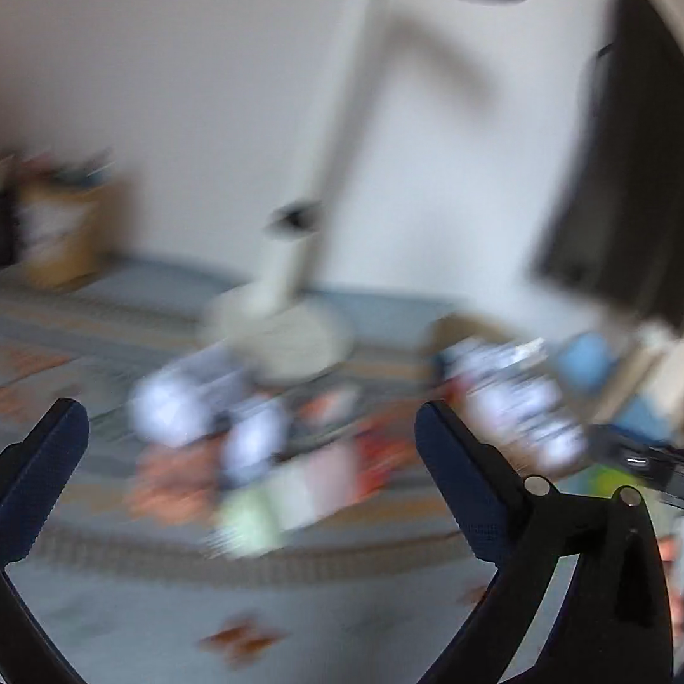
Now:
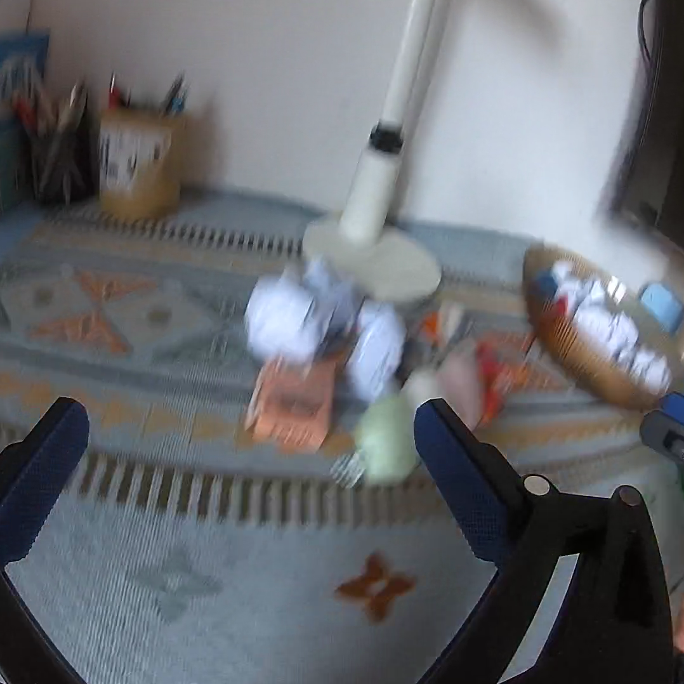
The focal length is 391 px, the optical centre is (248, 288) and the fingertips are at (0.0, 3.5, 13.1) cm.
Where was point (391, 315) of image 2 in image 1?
[277, 400]
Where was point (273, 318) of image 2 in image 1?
[162, 406]
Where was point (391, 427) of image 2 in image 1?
[264, 506]
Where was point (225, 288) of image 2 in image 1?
[134, 364]
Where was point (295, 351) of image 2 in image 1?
[181, 433]
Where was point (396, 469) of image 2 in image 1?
[263, 543]
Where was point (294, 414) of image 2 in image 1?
[174, 492]
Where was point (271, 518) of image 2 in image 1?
[155, 578]
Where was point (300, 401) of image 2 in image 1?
[181, 480]
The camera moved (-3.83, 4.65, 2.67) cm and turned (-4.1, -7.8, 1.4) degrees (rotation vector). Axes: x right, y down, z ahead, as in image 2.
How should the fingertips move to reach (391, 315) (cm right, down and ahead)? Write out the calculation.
In image 1: (277, 400)
Lens distortion: too large to triangulate
Estimated depth ≈ 24.2 cm
Right of the camera ≈ 9.3 cm
Down from the camera ≈ 1.7 cm
Offset = (right, down, depth) − fingertips = (9.3, 1.7, 24.2) − (0.0, 3.5, 13.1) = (9.3, -1.8, 11.1) cm
Would closing now pinch that exact spot? no
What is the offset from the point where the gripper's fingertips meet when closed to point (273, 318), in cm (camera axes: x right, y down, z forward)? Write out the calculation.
In image 1: (162, 406)
Lens distortion: too large to triangulate
Estimated depth ≈ 24.9 cm
Right of the camera = (x − centre x) × depth / focal length = (273 − 248) × 24.9 / 391 = 1.6 cm
Down from the camera = (y − centre y) × depth / focal length = (318 − 288) × 24.9 / 391 = 1.9 cm
Offset = (right, down, depth) − fingertips = (1.6, 1.9, 24.9) − (0.0, 3.5, 13.1) = (1.6, -1.6, 11.8) cm
Would closing now pinch that exact spot? no
